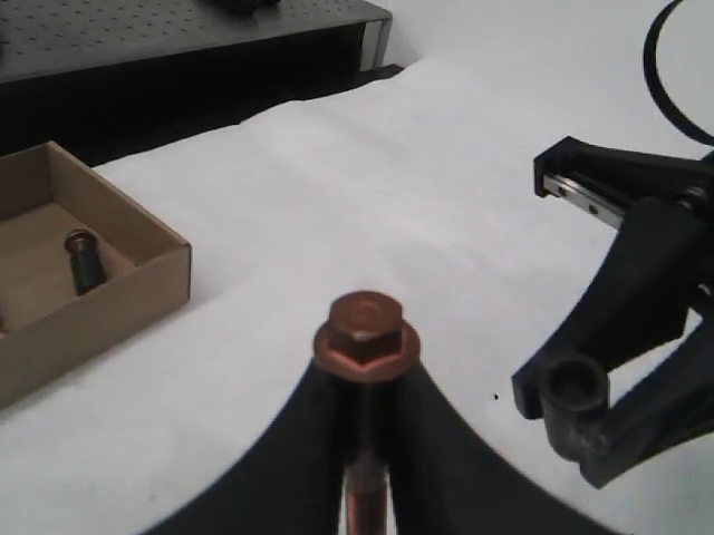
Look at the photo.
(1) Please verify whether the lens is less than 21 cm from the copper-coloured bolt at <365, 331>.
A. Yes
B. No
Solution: A
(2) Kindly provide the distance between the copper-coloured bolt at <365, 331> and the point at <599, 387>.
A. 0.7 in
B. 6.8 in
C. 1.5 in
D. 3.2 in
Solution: D
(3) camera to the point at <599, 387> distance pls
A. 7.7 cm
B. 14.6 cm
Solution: B
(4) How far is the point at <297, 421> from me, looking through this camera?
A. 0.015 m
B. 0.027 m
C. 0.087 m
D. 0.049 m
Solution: C
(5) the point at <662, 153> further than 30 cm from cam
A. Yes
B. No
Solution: A
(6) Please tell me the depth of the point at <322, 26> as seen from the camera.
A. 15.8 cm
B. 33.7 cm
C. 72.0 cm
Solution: C
